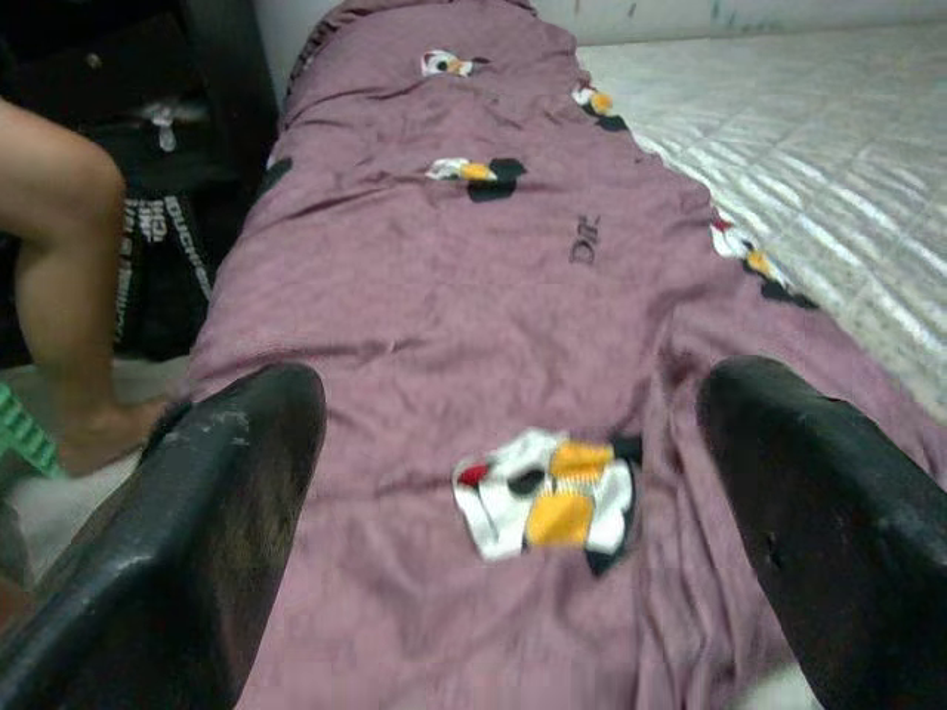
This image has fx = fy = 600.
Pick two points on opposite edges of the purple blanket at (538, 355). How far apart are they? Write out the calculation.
Actual span ≈ 51.4 cm
Edge pixels: (194, 355), (864, 355)
Span in pixels = 864 - 194 = 670 px
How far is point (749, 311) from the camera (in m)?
0.470
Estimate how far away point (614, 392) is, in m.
0.397
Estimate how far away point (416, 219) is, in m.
0.644
